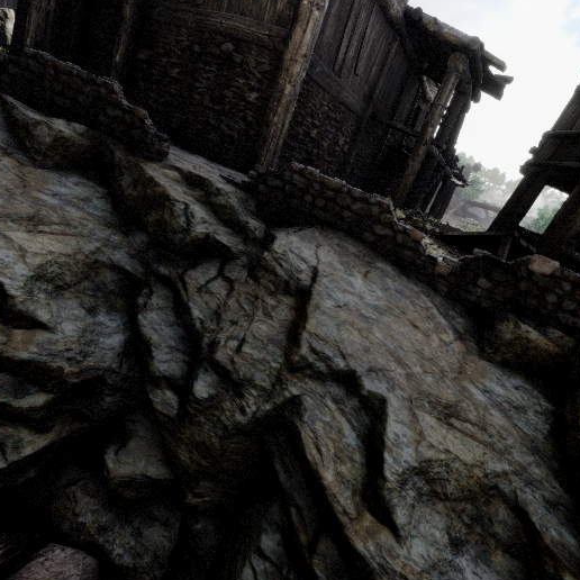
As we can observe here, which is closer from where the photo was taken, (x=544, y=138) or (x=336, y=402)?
(x=336, y=402)

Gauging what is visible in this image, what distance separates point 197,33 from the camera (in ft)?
28.5

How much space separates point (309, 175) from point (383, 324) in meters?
2.73

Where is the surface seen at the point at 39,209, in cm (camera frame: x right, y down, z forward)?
(-334, -106, 476)

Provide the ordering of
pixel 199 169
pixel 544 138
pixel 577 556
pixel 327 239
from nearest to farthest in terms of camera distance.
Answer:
1. pixel 577 556
2. pixel 327 239
3. pixel 199 169
4. pixel 544 138

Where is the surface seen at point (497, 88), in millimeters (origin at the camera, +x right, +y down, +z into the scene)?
(7126, -6913, 13025)

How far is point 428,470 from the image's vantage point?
3.70 metres

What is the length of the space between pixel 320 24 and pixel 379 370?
7257 mm

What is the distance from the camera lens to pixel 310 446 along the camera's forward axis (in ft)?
12.6

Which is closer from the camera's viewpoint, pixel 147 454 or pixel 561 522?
pixel 561 522

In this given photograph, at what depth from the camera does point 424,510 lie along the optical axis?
3.60 meters

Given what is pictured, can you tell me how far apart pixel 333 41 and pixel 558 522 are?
32.4 ft

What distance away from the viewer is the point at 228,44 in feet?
27.1

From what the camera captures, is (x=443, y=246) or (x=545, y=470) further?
(x=443, y=246)

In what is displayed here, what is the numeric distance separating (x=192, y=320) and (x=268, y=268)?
4.34 ft

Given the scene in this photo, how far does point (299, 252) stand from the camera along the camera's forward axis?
5367 millimetres

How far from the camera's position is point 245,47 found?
8179 mm

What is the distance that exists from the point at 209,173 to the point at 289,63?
323cm

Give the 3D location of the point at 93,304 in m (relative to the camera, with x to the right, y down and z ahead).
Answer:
(-2.74, 0.21, 4.93)

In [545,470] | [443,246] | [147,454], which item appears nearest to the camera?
[545,470]

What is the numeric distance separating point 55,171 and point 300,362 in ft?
15.2

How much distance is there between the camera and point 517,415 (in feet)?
14.4

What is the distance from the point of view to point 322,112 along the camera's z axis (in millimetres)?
9700
